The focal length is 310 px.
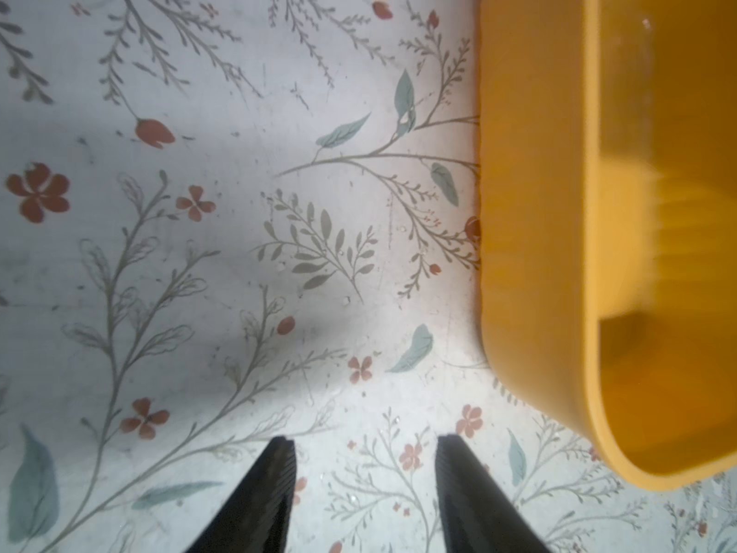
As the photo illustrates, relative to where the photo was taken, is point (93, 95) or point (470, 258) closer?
point (93, 95)

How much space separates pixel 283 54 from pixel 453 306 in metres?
0.13

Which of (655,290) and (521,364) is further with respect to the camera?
(655,290)

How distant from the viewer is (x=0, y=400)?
0.314 feet

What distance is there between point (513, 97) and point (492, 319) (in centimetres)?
9.1

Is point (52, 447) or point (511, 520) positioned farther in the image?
point (52, 447)

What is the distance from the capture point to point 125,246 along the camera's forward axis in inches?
4.22

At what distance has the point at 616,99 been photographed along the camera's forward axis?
197 millimetres

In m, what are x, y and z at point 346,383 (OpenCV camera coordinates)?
(-0.010, 0.045, 0.138)

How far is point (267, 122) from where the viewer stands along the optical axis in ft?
0.41

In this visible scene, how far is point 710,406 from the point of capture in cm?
16.5

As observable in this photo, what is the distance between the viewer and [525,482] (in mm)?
178

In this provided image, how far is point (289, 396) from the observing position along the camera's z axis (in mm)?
129

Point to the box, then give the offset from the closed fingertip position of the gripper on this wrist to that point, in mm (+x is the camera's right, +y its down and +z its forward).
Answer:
[537, 240], offset (67, -63, 25)

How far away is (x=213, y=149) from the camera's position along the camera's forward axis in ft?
0.38

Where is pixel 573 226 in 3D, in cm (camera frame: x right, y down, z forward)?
(6.8, -1.5, 10.4)

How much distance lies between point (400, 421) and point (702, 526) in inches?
11.33

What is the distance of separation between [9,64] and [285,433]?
15.1cm
